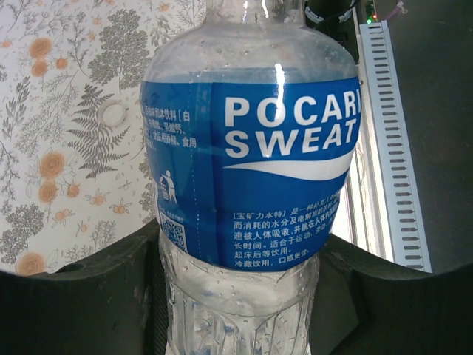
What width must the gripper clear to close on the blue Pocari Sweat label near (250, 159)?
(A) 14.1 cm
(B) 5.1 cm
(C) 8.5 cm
(B) 5.1 cm
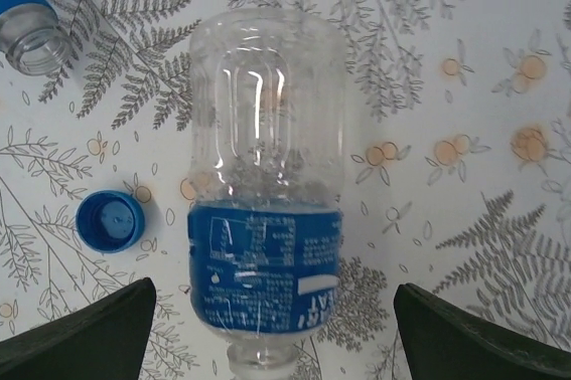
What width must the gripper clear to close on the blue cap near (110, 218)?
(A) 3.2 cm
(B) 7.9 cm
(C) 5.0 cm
(A) 3.2 cm
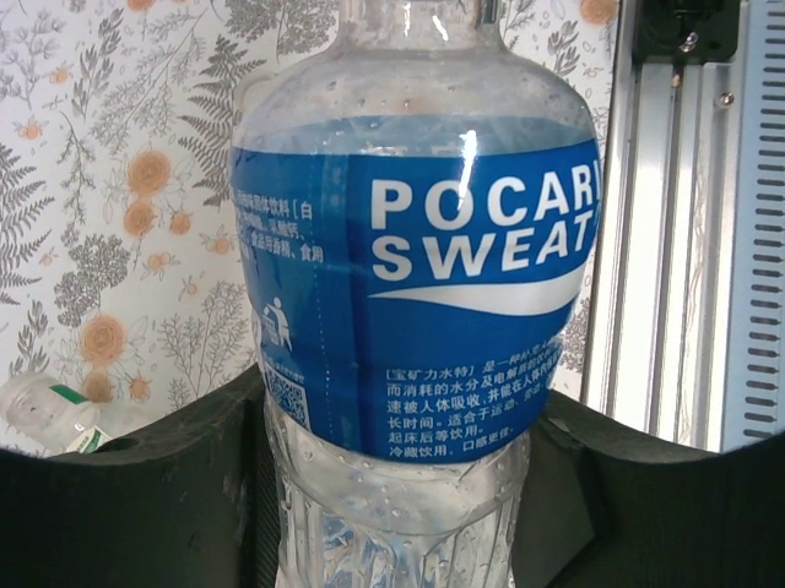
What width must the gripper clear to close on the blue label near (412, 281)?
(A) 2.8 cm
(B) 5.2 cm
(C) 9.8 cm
(B) 5.2 cm
